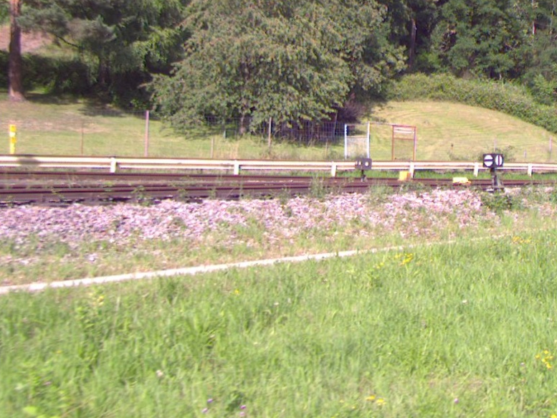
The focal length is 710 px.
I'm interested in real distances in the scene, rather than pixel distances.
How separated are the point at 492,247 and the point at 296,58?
28.7 meters

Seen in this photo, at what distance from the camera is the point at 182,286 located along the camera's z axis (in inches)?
250

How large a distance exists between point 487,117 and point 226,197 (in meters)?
50.7

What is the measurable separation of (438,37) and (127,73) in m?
33.6

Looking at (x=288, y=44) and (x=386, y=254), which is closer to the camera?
(x=386, y=254)

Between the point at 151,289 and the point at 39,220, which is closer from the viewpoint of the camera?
the point at 151,289

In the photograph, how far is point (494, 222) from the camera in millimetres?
12208

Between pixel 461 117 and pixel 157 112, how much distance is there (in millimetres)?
25932

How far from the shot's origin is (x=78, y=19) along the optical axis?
37.3 meters

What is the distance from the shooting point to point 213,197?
1089cm

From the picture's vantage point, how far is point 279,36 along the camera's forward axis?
36048 mm

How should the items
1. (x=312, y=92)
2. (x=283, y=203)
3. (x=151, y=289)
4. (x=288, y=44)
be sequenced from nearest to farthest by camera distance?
(x=151, y=289)
(x=283, y=203)
(x=288, y=44)
(x=312, y=92)

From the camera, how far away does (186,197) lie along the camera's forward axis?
10945 mm

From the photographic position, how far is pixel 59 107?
40653mm

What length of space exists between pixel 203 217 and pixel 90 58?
110ft

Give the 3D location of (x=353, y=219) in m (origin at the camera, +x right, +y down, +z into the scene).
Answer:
(1.14, 0.16, 10.73)

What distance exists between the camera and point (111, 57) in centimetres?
4034

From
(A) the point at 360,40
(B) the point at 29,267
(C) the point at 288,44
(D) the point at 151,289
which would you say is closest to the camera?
(D) the point at 151,289

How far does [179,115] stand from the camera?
123 ft

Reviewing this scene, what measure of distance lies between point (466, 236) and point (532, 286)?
321 cm

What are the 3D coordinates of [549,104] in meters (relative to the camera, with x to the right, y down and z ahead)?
(24.89, -9.26, 62.69)

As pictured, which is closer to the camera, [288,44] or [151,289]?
[151,289]

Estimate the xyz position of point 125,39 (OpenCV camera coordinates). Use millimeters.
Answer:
(-8636, -9334, 41823)
